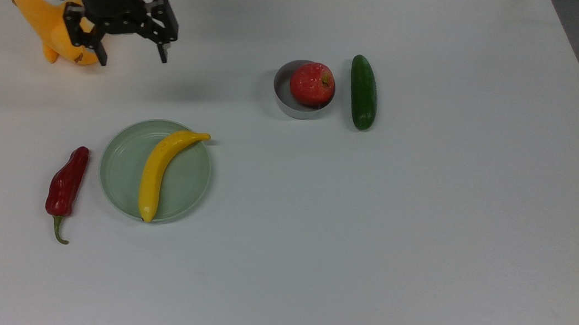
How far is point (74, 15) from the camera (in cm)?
66.3
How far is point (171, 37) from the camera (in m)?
0.684
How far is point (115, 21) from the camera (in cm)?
66.4
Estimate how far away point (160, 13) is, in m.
0.648
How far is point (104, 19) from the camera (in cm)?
65.6
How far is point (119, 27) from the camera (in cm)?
67.2
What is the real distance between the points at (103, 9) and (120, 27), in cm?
6.2
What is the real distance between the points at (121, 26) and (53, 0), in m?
0.132
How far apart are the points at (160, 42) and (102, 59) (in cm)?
10.1
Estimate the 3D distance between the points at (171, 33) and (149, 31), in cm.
2.9
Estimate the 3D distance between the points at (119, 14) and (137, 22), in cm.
4.4
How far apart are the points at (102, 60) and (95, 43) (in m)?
0.038
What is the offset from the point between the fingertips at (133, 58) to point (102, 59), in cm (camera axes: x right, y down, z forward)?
-4.4, 0.3, -0.9
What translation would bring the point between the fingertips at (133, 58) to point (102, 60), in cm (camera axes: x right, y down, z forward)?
-4.4, 0.4, -0.9
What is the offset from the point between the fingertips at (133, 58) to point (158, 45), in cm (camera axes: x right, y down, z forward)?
4.2, -1.2, -4.0
